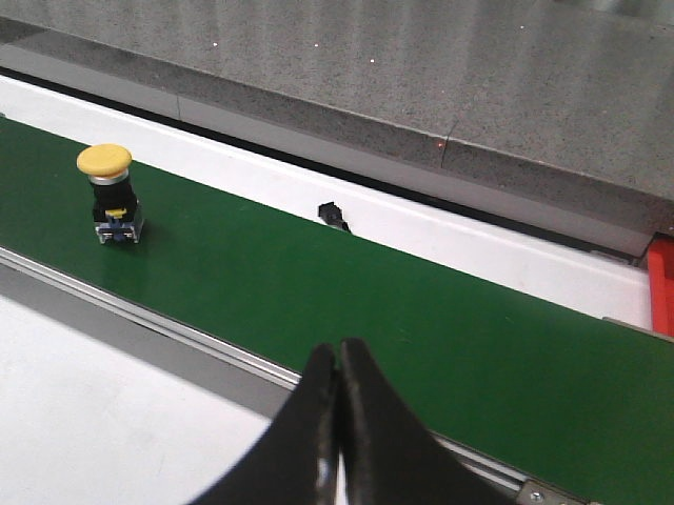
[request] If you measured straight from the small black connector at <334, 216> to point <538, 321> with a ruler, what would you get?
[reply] Estimated: 24.8 centimeters.
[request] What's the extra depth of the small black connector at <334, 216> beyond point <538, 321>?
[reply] The small black connector at <334, 216> is farther by 17.5 centimeters.
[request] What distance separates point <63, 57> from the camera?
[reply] Looks like 71.6 centimeters.
